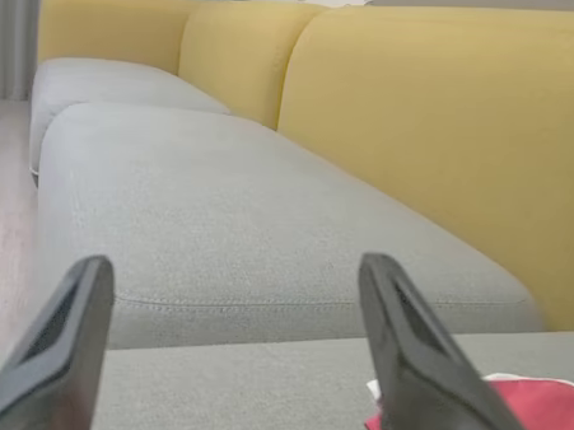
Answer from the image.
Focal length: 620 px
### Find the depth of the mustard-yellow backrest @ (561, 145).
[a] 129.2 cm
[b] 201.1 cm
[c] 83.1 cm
c

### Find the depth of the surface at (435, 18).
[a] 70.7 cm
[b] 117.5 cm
b

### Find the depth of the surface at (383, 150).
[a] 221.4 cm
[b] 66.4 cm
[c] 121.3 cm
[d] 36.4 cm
c

